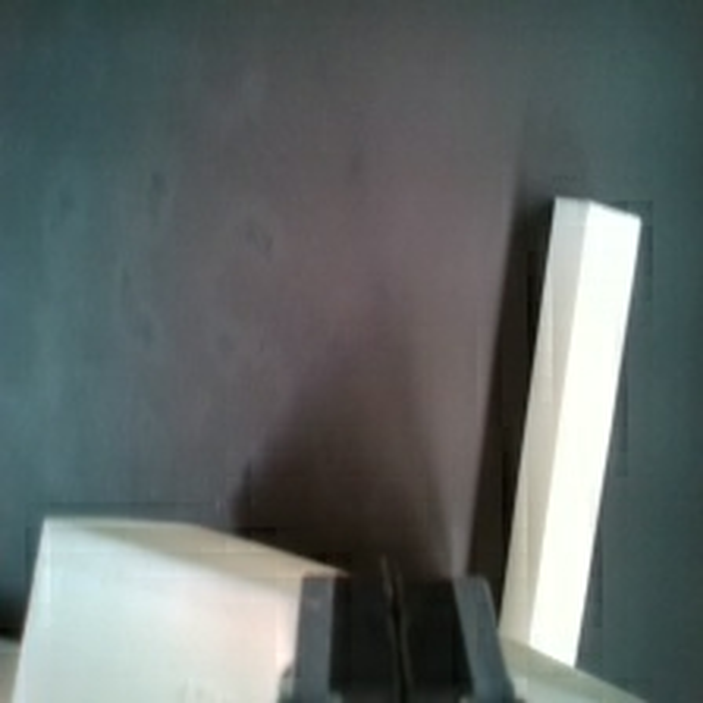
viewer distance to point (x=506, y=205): 215mm
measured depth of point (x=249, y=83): 205mm
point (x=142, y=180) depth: 207mm
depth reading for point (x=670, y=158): 216mm
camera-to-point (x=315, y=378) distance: 219mm
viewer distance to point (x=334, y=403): 221mm
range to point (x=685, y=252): 221mm
